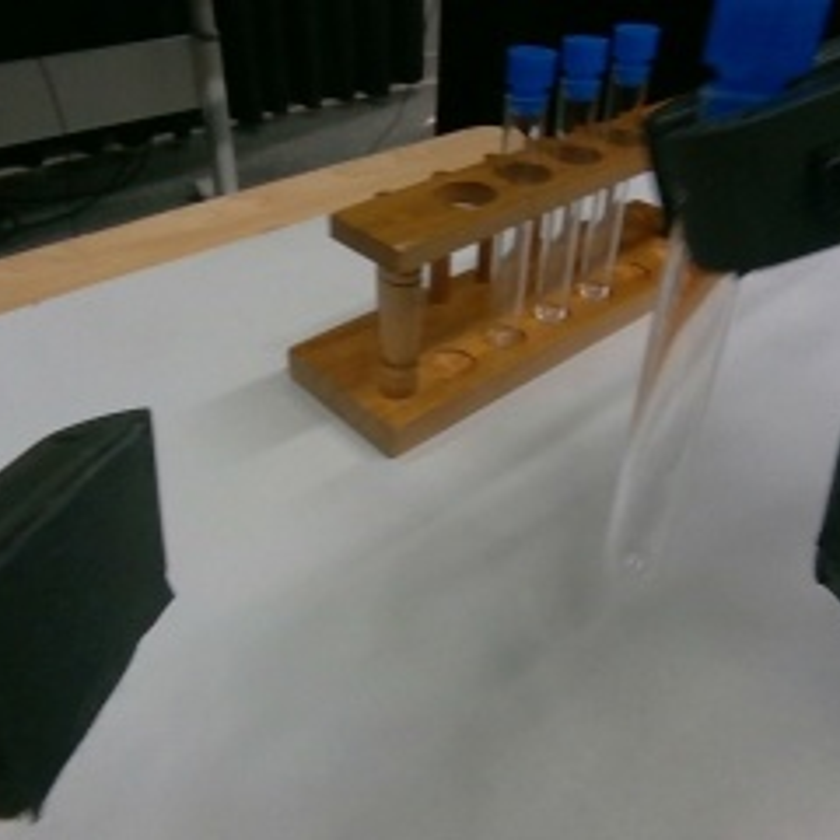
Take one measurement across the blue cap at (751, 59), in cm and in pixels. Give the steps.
True span ≈ 1.6 cm
Endpoints: (705, 59), (813, 59)
Span in pixels = 813 − 705 = 108 px
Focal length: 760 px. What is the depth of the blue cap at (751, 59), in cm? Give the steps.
Distance from the camera = focal length × true span ÷ span in pixels = 760 × 1.6 ÷ 108 = 11.3 cm
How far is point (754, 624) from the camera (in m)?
0.23
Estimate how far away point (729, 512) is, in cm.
26.7
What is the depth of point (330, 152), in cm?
218.3
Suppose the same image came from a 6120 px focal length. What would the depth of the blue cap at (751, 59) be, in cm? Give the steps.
Distance from the camera = focal length × true span ÷ span in pixels = 6120 × 1.6 ÷ 108 = 90.7 cm
